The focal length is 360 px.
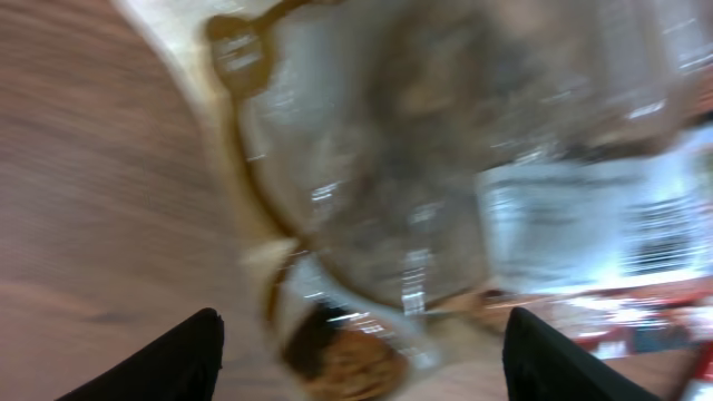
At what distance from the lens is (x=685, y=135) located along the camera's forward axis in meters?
0.10

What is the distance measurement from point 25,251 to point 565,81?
9.18 inches

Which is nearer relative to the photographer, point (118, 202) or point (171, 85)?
point (171, 85)

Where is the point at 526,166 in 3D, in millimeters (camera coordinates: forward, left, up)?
(112, -52, 11)

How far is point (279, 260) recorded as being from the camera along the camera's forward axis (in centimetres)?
14.4

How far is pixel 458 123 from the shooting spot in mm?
110

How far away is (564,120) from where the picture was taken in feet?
0.34

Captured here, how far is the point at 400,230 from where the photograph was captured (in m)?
0.13

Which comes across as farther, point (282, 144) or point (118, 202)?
point (118, 202)

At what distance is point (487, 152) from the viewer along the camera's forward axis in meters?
0.11

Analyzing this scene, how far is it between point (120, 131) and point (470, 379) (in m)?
0.17

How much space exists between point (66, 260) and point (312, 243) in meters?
0.12

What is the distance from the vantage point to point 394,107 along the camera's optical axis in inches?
4.40

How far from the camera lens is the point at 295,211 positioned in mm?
133

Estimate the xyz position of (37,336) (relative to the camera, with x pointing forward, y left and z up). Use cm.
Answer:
(19.7, 17.6, -7.5)

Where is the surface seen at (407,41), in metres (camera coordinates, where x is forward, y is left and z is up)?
(0.103, -0.014, 0.046)

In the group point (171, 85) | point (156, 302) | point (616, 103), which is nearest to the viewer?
point (616, 103)

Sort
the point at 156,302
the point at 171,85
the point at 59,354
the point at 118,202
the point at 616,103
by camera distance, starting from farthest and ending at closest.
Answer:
the point at 59,354 > the point at 156,302 > the point at 118,202 > the point at 171,85 > the point at 616,103

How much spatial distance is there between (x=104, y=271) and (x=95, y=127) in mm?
70

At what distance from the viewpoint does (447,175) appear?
117 mm

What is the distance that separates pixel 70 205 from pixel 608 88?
0.20m

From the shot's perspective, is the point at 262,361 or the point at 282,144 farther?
the point at 262,361

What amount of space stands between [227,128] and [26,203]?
107 millimetres
